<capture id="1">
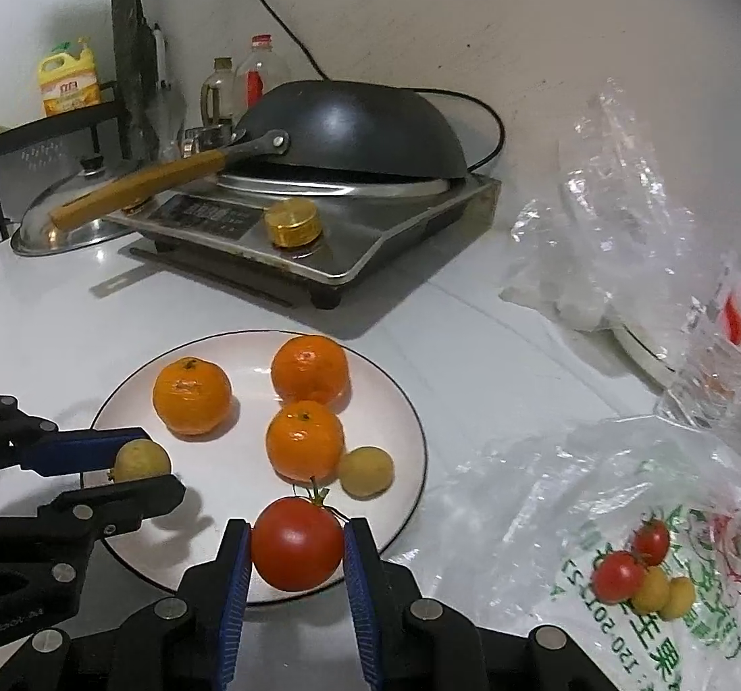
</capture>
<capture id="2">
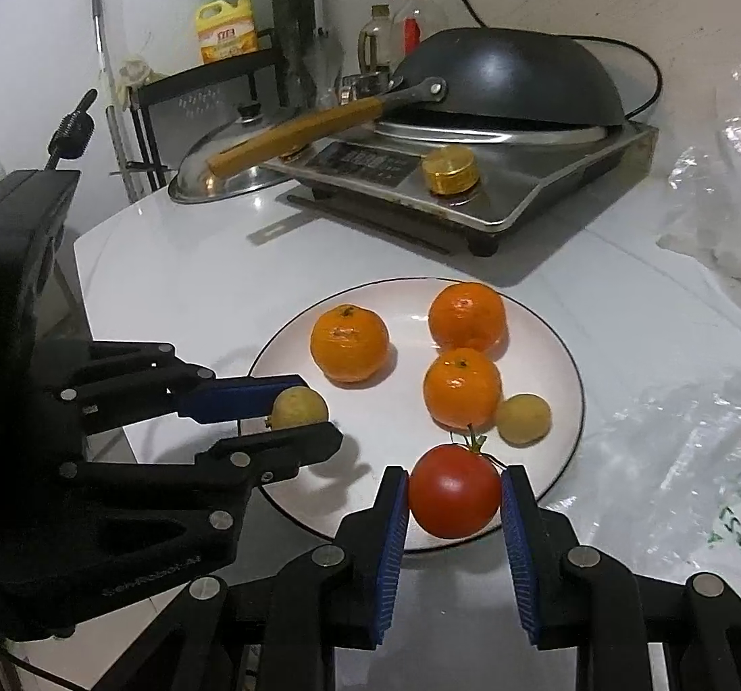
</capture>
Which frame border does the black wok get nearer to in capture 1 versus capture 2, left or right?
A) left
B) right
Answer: A)
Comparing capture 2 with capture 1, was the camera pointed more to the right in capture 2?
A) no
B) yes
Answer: A)
